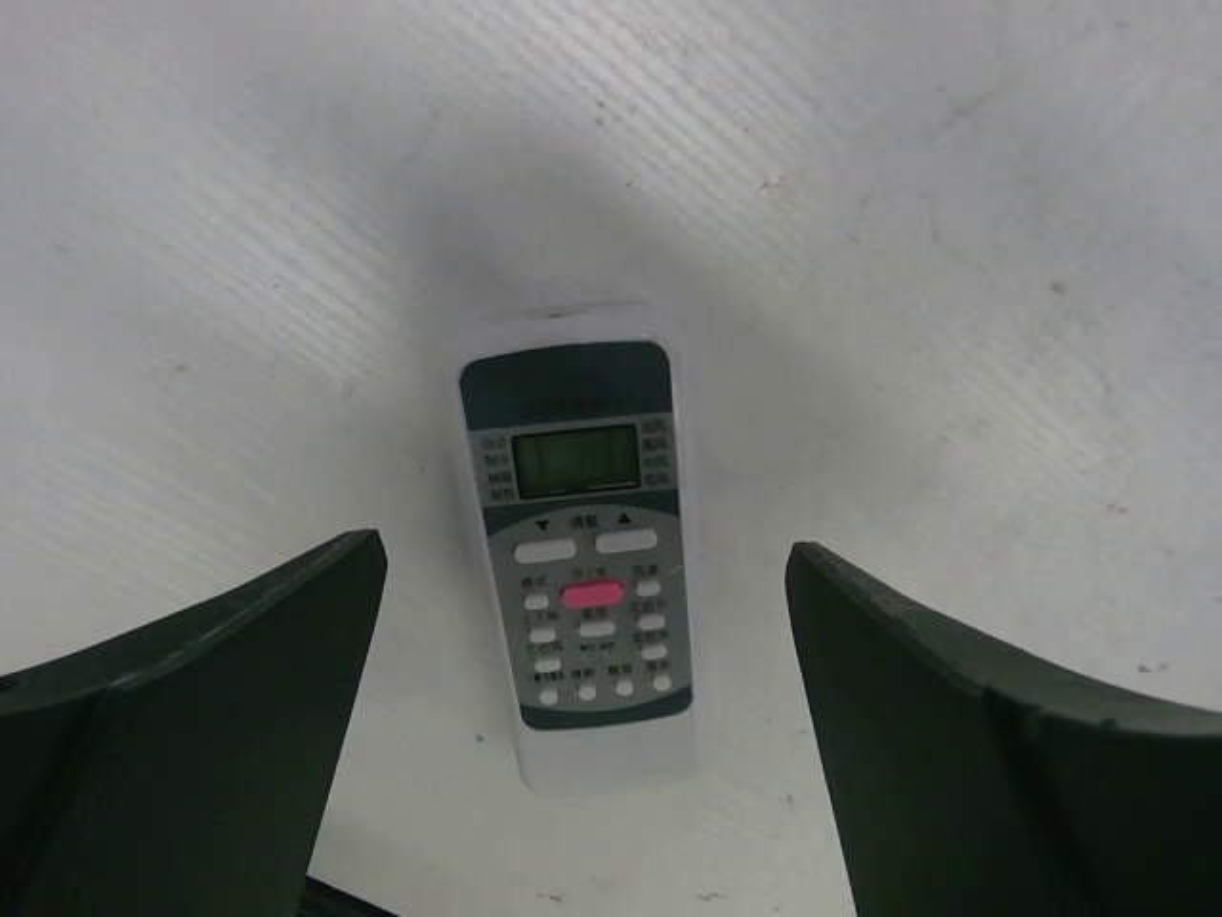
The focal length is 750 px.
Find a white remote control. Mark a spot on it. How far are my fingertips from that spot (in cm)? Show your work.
Where the fingertips would meet: at (581, 553), depth ~ 14.9 cm
White remote control: at (569, 438), depth ~ 16.4 cm
Ahead = object depth - fingertip depth = 16.4 - 14.9 = 1.5 cm
Right of the fingertips ~ -0.3 cm
Down from the fingertips ~ -2.3 cm
Straight-line distance = sqrt(ahead**2 + right**2 + down**2) = sqrt(1.5**2 + (-0.3)**2 + (-2.3)**2) = 2.8 cm
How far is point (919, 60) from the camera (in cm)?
15.4
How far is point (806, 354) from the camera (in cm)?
17.8
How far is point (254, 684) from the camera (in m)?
0.099
